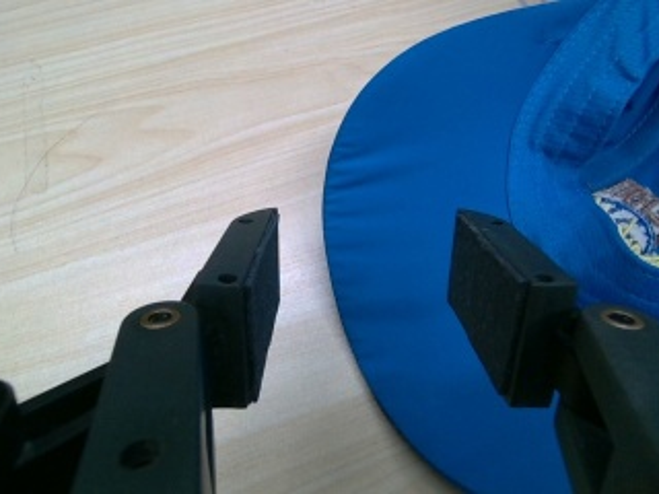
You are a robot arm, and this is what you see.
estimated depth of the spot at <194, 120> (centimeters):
20
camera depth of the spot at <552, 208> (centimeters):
16
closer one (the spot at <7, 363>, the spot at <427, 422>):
spot at <427, 422>
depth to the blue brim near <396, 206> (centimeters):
16
